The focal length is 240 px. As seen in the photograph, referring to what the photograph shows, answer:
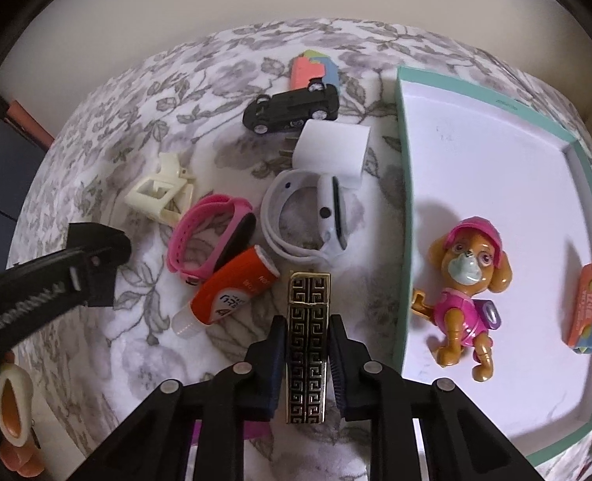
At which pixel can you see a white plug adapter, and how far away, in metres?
[331,149], 0.135 metres

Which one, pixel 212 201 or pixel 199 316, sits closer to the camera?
pixel 199 316

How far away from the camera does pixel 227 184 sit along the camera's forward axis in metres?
0.172

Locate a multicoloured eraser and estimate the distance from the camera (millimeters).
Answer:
(313, 71), 178 millimeters

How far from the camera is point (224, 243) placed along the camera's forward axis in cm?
13.6

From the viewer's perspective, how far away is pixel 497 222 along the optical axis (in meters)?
0.123

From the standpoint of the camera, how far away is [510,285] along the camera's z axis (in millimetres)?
108

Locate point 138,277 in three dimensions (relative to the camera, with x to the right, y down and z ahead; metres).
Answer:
(-0.126, 0.027, 0.162)

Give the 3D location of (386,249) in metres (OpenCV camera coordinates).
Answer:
(0.053, 0.005, 0.136)

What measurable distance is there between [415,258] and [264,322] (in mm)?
96

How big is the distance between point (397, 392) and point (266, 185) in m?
0.145

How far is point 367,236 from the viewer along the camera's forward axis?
14.0 centimetres

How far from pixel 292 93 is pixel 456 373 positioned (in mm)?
220

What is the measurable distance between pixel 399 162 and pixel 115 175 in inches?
11.37

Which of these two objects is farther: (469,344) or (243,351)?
(243,351)

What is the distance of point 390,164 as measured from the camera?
154mm

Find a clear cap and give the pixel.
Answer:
[186, 323]

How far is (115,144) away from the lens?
0.243 m

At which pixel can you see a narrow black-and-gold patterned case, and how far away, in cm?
[308, 335], 10.8 cm

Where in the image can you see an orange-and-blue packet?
(587, 308)

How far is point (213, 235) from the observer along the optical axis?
6.31 inches

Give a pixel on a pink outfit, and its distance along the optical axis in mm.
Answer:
(462, 296), 92 mm

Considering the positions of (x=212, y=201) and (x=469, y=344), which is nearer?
(x=469, y=344)
